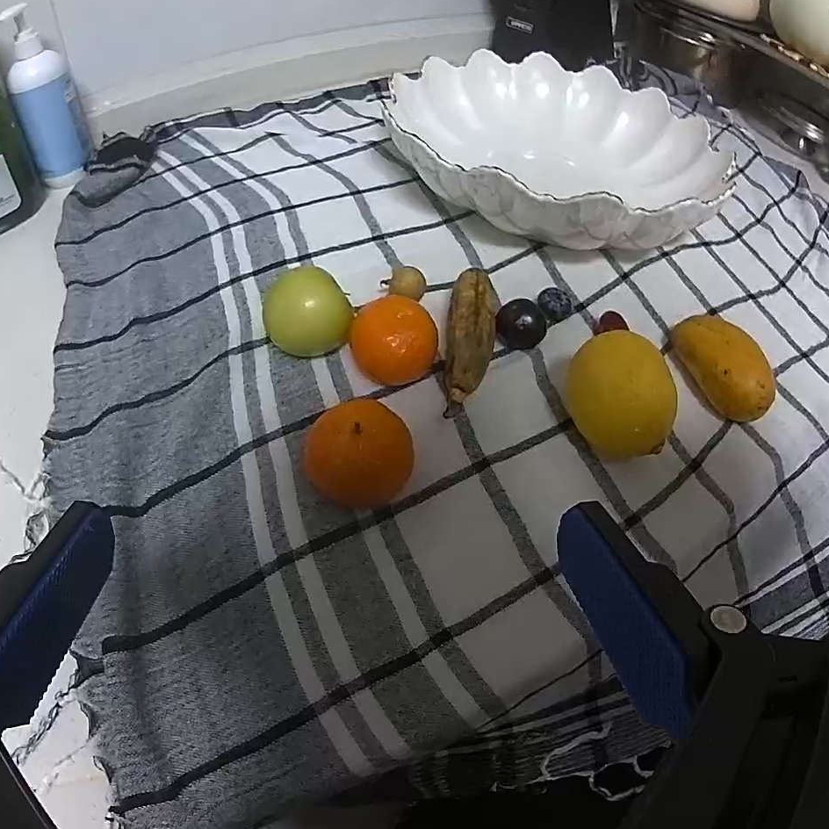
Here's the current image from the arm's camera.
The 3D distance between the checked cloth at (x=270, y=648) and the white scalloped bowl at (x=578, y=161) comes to 0.44 metres.
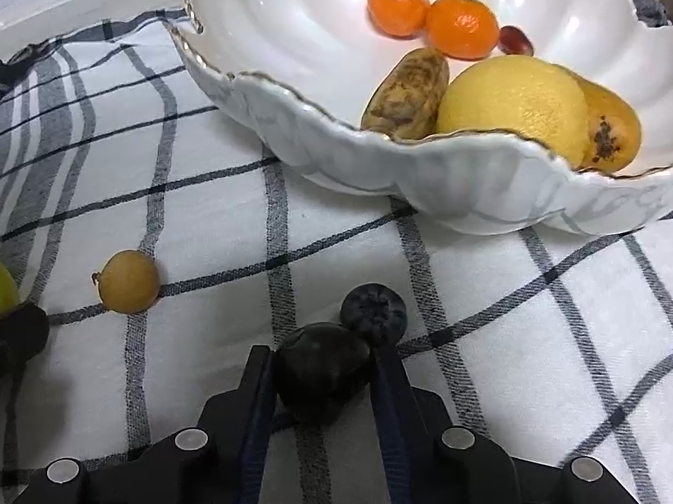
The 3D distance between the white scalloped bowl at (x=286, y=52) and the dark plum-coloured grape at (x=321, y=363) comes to 0.19 metres.
